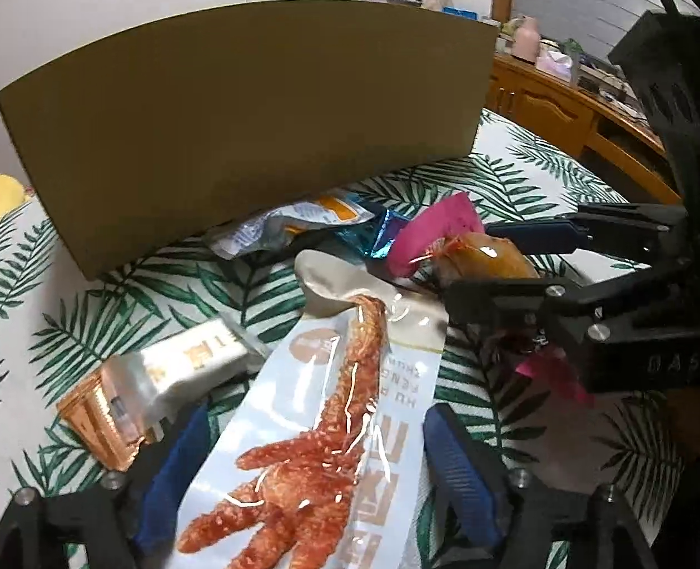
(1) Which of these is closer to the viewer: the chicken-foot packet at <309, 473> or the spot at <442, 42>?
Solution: the chicken-foot packet at <309, 473>
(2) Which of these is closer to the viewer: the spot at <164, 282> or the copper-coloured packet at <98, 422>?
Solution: the copper-coloured packet at <98, 422>
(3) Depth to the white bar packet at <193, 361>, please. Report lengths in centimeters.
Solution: about 11.0 cm
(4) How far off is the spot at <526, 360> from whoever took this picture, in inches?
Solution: about 4.8 in
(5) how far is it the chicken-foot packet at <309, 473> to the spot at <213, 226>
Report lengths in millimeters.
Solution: about 151 mm
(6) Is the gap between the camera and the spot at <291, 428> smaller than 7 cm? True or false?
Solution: false
